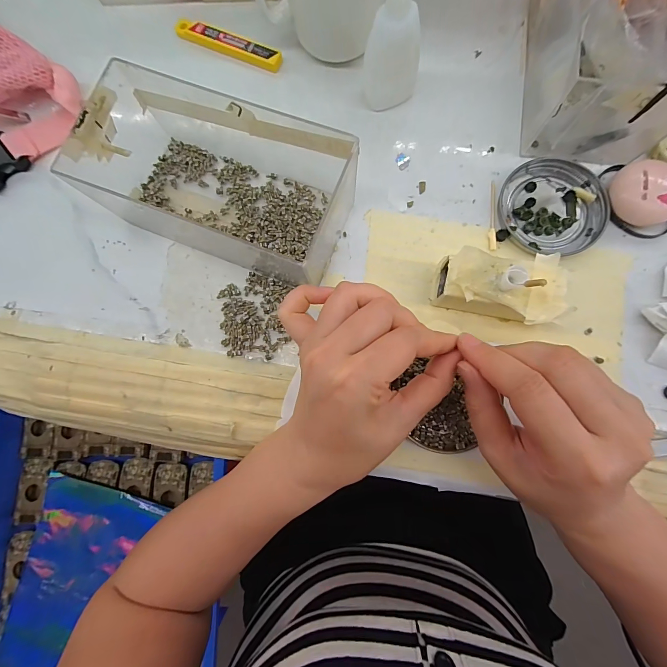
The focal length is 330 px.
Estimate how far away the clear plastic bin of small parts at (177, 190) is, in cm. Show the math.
Endpoints: (80, 123), (347, 219)
Real span ≈ 20.9 cm
Apparent span = √((347 − 80)² + (219 − 123)²) = 284 px
Depth = focal length × real span / apparent span = 330 × 20.9 / 284 = 24.3 cm
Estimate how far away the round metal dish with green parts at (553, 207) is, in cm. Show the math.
Endpoints: (496, 207), (610, 207)
Real span ≈ 8.9 cm
Apparent span = 610 − 496 = 114 px
Depth = focal length × real span / apparent span = 330 × 8.9 / 114 = 25.8 cm
